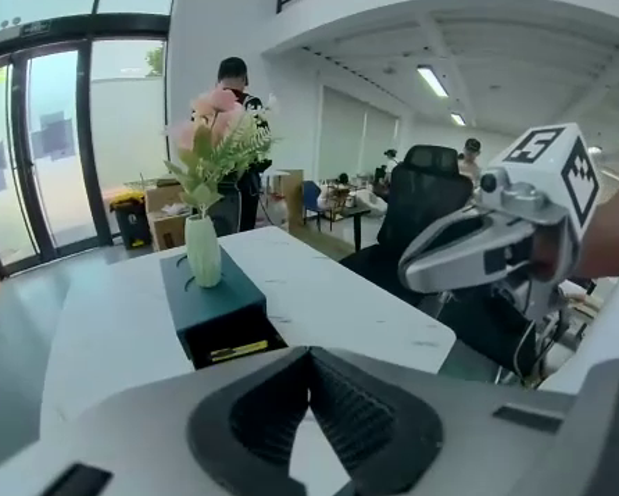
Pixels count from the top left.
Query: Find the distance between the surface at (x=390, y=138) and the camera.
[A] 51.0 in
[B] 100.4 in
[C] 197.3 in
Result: [C] 197.3 in
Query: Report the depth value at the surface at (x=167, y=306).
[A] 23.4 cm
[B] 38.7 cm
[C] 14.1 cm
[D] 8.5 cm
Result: [B] 38.7 cm
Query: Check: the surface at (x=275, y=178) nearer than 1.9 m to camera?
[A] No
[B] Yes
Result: [A] No
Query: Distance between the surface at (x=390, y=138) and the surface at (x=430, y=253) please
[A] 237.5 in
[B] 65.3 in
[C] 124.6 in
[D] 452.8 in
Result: [A] 237.5 in
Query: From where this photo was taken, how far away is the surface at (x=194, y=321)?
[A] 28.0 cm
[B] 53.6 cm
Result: [A] 28.0 cm
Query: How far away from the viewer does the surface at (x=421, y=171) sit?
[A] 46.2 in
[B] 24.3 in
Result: [A] 46.2 in
